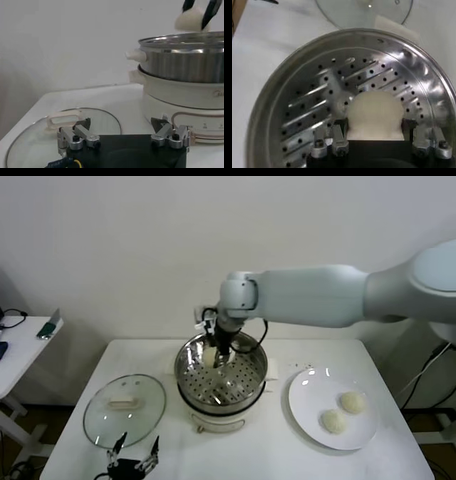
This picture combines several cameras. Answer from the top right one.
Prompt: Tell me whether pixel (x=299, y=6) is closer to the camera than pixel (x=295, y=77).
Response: no

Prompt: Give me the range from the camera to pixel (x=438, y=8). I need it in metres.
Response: 0.537

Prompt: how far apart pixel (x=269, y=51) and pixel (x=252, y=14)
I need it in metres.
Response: 0.100

